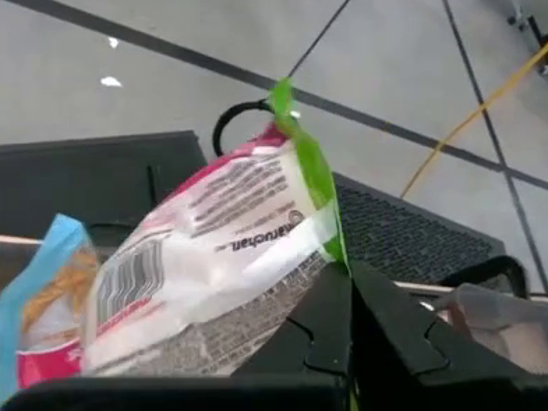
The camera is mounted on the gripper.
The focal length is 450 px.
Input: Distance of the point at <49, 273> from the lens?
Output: 20.4 cm
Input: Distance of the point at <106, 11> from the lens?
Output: 159.2 cm
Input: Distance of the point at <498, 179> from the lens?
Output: 257.4 cm
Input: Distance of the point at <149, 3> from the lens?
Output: 171.8 cm
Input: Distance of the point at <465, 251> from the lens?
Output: 107.1 cm
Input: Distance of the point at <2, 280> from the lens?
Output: 29.5 cm
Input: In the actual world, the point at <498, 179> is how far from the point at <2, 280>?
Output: 273.1 cm
